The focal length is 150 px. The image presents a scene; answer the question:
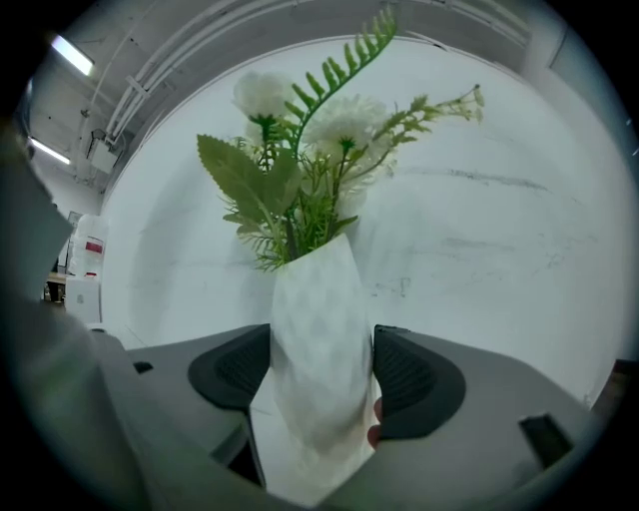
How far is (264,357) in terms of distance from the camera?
3.01 inches

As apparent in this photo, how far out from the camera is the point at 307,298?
0.267ft

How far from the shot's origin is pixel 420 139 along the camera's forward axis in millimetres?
176

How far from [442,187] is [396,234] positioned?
0.323 feet

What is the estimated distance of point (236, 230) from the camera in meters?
0.200

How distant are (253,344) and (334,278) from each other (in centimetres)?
5.7

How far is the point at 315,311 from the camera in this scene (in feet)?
0.255

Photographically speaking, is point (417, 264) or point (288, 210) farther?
point (417, 264)

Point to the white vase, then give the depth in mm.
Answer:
(316, 319), 76 mm

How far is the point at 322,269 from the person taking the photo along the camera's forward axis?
8.8 centimetres

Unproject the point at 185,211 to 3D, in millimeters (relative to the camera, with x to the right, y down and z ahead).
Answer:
(-279, -89, 244)

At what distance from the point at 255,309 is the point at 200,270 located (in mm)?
121

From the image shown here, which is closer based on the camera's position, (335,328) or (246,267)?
(335,328)

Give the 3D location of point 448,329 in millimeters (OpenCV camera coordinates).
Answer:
(137, 82, 123)

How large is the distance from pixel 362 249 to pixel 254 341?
13.2 cm

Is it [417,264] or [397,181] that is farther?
[397,181]

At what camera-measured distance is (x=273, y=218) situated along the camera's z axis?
0.316ft

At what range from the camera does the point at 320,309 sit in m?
0.078
